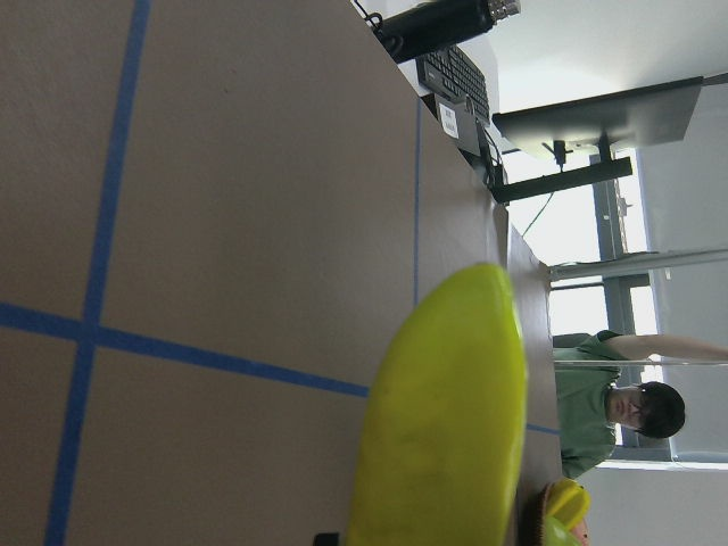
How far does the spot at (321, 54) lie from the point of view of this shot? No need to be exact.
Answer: approx. 50 cm
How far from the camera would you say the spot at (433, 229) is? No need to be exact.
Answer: approx. 70 cm
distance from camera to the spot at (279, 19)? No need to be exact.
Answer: approx. 44 cm
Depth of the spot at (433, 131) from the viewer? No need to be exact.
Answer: approx. 74 cm
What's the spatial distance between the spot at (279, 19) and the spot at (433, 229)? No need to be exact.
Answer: approx. 34 cm
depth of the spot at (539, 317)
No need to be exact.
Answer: approx. 121 cm
